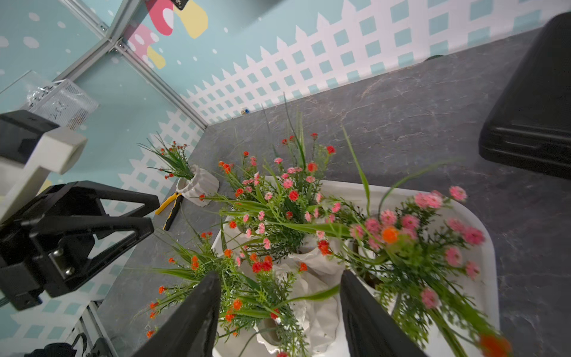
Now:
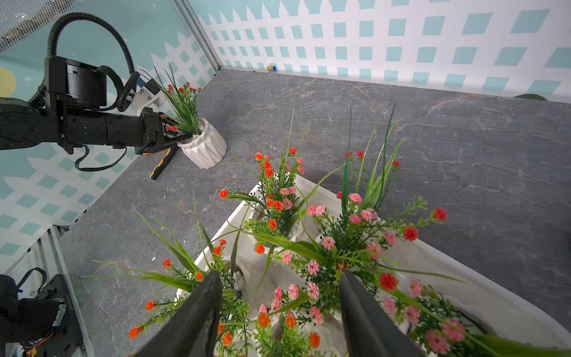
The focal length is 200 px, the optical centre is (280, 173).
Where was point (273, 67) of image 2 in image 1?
[245, 110]
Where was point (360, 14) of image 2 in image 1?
[290, 50]
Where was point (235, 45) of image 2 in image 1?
[213, 104]
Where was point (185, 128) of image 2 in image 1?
[180, 174]
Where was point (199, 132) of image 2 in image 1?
[192, 176]
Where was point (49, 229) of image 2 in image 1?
[88, 306]
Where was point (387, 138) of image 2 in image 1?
[336, 127]
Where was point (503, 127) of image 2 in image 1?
[415, 87]
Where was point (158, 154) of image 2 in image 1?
[167, 209]
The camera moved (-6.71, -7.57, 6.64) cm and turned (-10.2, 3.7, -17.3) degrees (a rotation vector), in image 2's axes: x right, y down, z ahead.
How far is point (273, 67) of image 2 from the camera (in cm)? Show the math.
Match in image 1: (245, 110)
Lens distortion: small, but non-square pixels can throw off triangulation
Depth by eye ≈ 66.0 cm
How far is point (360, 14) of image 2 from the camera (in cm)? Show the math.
Match in image 1: (290, 50)
Lens distortion: small, but non-square pixels can throw off triangulation
Depth by eye ≈ 41.4 cm
